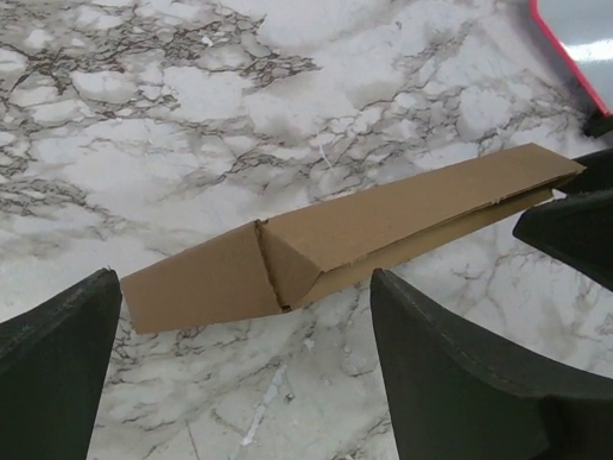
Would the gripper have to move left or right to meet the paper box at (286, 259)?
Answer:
right
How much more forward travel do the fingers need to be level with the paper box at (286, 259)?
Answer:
0.014 meters
